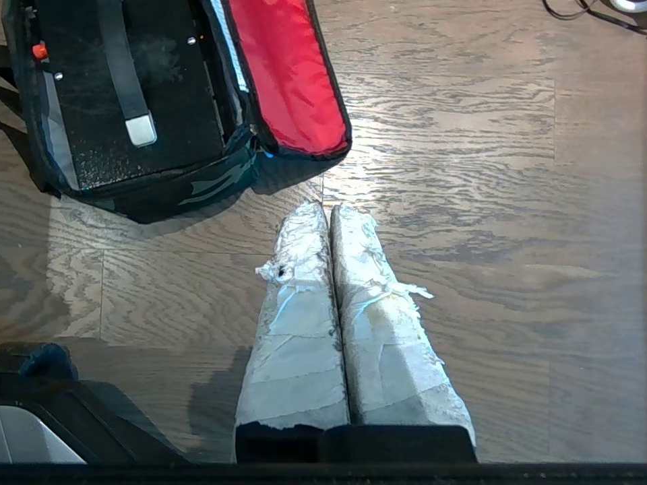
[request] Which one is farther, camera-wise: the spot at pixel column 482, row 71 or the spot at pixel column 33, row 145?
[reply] the spot at pixel column 482, row 71
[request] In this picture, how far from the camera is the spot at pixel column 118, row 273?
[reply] 55.8 cm
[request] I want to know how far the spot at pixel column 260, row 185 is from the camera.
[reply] 57.7 cm
